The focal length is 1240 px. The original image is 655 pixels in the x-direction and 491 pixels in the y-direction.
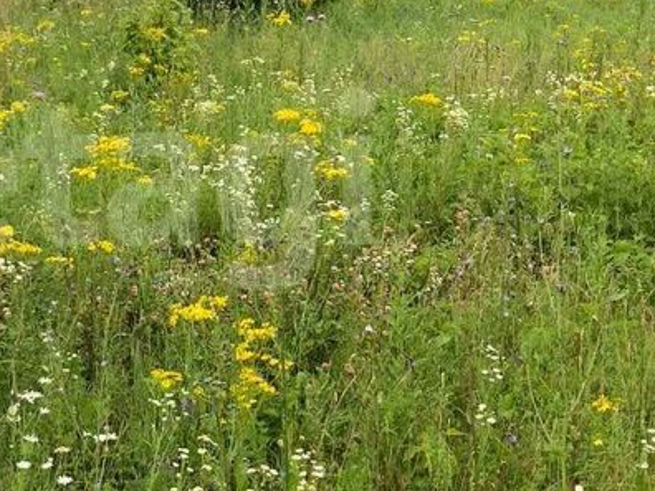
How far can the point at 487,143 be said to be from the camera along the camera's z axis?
5.78 metres

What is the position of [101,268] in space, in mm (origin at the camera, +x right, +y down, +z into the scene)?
(-783, 82, 4280)

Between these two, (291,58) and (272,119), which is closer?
(272,119)

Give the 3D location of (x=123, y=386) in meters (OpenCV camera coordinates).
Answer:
(-0.61, 0.42, 3.68)

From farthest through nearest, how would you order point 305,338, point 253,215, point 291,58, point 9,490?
point 291,58 > point 253,215 > point 305,338 > point 9,490

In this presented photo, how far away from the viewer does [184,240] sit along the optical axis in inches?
182

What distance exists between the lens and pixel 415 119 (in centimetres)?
642

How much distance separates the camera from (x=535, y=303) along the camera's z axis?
4212 mm

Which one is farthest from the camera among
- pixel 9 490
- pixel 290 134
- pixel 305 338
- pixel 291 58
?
pixel 291 58

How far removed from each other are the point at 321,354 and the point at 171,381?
29.1 inches

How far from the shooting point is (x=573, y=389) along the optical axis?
380 cm

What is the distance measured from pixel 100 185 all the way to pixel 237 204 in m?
0.61

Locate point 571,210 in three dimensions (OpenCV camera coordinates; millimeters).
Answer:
(966, -143, 5180)

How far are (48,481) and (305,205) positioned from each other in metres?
1.94

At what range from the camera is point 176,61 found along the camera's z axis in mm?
7405

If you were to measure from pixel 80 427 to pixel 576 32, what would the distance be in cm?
614

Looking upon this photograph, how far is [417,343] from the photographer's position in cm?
400

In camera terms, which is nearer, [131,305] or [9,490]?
[9,490]

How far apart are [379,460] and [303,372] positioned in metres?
0.32

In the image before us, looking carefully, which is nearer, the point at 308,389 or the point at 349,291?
the point at 308,389

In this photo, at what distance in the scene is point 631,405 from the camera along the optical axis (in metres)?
3.68

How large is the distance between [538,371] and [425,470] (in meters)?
0.59

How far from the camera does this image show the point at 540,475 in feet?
10.5
